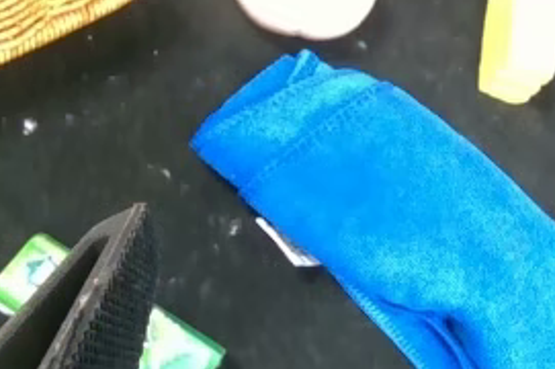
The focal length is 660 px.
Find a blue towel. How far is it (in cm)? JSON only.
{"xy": [521, 320], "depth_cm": 24.6}
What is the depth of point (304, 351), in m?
0.272
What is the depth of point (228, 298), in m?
0.270
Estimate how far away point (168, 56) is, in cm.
29.7
